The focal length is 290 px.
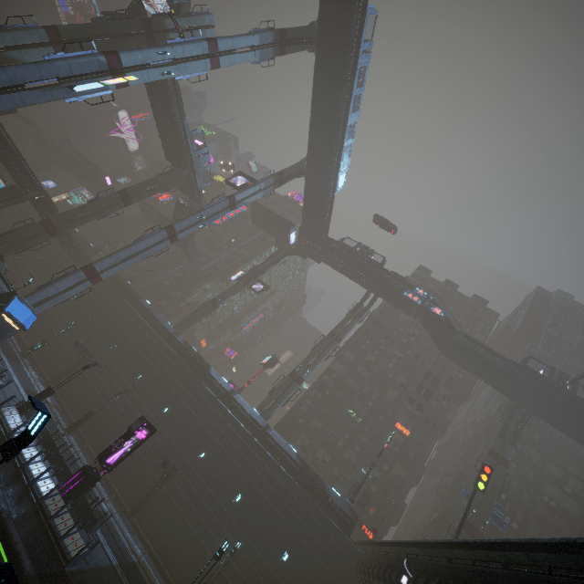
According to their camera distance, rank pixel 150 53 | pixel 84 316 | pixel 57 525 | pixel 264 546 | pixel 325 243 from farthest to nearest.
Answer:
pixel 325 243 > pixel 84 316 > pixel 264 546 > pixel 150 53 > pixel 57 525

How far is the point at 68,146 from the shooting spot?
70.8 meters

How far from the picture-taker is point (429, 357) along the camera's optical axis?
50844mm

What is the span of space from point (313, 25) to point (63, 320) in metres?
48.2

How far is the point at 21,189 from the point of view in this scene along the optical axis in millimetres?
36531

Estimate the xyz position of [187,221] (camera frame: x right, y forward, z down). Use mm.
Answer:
(-12233, 34188, -8280)

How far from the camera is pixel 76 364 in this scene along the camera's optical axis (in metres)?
34.9

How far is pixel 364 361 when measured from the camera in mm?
50156

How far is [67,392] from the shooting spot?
33.6m

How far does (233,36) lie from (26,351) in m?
38.0

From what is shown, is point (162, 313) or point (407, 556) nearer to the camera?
point (407, 556)

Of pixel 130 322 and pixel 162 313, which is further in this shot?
pixel 162 313

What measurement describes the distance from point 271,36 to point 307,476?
44701 millimetres

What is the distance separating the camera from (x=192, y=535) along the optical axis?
25.8 metres

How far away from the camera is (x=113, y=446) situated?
18094 mm

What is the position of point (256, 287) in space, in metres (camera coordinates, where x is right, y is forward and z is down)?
(-6.10, 50.72, -0.71)

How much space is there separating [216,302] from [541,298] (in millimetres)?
66028

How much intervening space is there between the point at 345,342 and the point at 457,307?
24203 millimetres

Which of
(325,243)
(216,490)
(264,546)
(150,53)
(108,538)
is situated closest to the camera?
(108,538)

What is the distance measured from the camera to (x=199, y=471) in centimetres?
2917

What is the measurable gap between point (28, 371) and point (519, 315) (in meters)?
81.5

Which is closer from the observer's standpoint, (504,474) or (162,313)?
(504,474)

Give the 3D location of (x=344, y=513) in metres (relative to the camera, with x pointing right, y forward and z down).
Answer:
(4.99, 27.78, 21.05)
